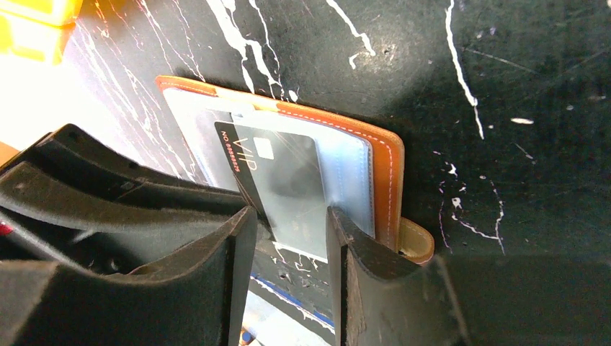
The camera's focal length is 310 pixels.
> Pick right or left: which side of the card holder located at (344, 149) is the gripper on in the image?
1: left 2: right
1
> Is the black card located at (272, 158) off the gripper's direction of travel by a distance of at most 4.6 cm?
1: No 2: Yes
2
